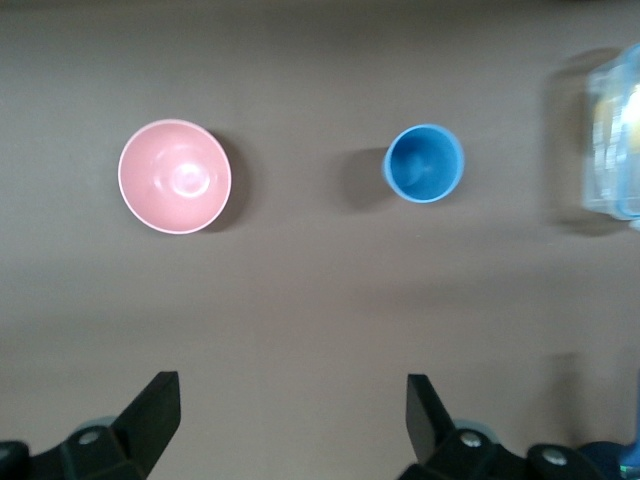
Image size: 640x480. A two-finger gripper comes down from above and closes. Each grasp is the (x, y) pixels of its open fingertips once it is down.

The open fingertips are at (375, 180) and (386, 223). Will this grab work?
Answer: No

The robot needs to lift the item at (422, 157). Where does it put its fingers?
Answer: [[373, 151], [444, 127]]

